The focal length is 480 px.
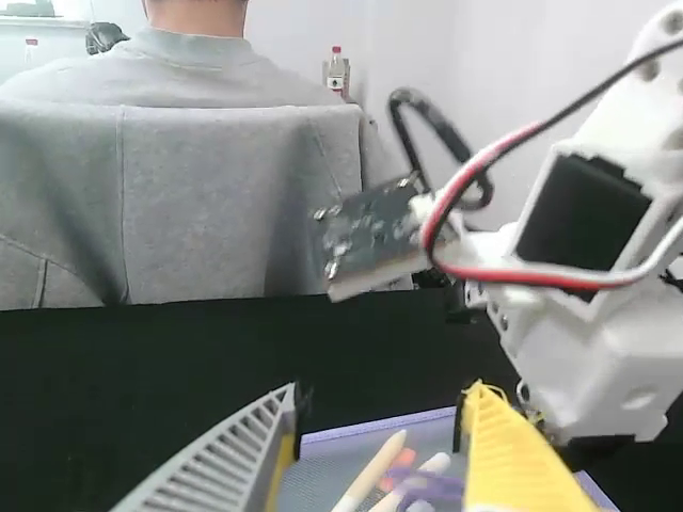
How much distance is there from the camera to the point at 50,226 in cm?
49.0

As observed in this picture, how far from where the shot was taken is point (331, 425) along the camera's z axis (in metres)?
0.361

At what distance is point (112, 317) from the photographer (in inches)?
18.74

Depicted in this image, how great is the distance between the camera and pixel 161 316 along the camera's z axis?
479 mm

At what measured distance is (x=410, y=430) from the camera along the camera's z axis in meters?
0.349

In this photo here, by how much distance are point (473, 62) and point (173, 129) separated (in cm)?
145.8

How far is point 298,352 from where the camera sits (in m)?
0.431

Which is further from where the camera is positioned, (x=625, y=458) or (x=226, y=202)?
(x=226, y=202)

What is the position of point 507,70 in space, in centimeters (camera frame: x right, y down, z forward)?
(54.8, -55.7, 150.2)

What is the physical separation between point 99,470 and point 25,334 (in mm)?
190

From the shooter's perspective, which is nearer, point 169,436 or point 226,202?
point 169,436

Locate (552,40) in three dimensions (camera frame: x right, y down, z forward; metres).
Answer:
(0.580, -0.552, 1.271)

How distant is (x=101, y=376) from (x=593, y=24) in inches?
48.55

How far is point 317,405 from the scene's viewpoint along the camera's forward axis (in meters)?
0.377

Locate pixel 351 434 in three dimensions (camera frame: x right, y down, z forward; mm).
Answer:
(16, 130, 347)

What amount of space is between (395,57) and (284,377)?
160.2 cm

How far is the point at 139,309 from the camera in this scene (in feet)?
1.591

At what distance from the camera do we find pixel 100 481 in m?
0.322

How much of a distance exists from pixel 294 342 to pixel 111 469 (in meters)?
0.173

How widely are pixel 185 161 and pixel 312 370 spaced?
241mm
